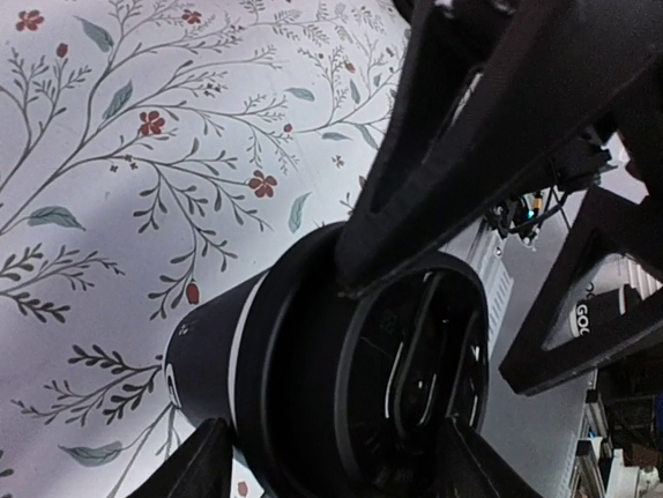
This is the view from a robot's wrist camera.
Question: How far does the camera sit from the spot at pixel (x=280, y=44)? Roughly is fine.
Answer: The distance between the camera and the spot at pixel (x=280, y=44) comes out to 26 centimetres.

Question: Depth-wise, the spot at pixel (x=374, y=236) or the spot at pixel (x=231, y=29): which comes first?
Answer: Of the spot at pixel (x=374, y=236) and the spot at pixel (x=231, y=29), the shallower in depth is the spot at pixel (x=374, y=236).

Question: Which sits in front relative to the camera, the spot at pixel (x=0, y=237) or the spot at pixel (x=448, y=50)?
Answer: Comparing how far the spot at pixel (x=0, y=237) and the spot at pixel (x=448, y=50) are from the camera, the nearer is the spot at pixel (x=448, y=50).

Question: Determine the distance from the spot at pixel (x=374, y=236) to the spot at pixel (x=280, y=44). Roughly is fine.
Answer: The straight-line distance between the spot at pixel (x=374, y=236) and the spot at pixel (x=280, y=44) is 24 centimetres.

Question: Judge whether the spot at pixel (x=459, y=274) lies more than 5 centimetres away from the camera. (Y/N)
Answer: Y

